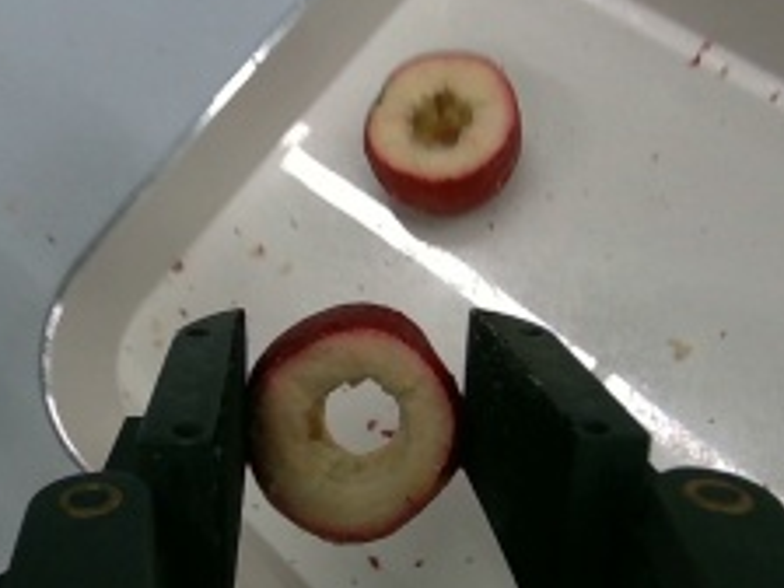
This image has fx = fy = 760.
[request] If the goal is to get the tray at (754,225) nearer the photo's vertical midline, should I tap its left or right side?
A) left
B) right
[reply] B
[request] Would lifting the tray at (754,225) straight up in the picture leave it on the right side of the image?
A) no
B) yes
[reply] B
